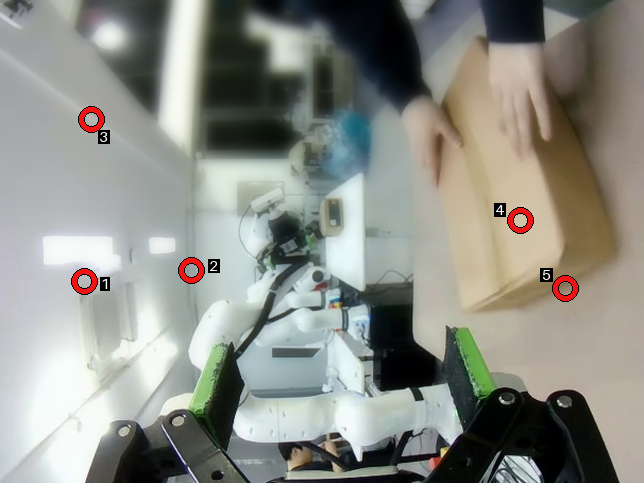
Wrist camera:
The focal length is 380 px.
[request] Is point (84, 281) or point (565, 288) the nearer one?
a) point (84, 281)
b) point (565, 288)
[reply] b
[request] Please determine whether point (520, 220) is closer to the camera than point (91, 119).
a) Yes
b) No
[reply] a
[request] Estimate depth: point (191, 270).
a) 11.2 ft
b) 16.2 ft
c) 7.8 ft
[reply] b
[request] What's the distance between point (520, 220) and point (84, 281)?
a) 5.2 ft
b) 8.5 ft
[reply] b
